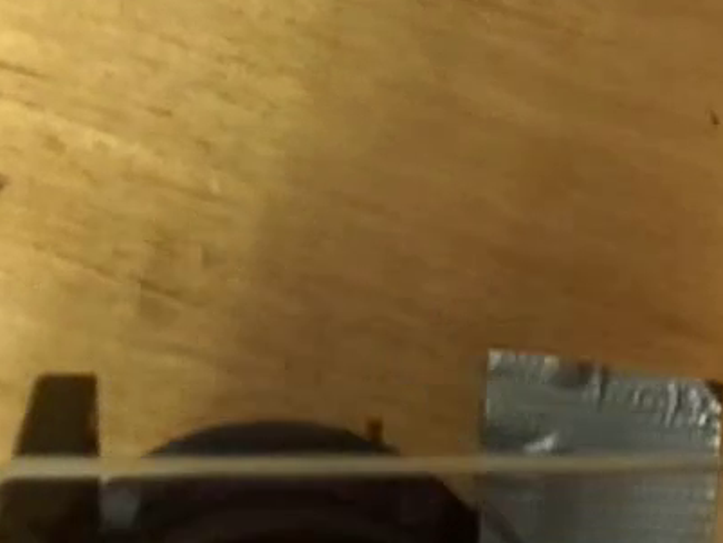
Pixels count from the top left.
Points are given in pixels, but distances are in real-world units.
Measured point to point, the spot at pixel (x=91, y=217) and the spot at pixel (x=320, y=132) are 5.1cm apart.
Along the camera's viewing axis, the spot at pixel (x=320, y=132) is 27.6cm out.
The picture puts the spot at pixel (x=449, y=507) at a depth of 27.1cm.
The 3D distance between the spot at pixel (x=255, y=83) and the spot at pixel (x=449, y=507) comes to 9.5cm.
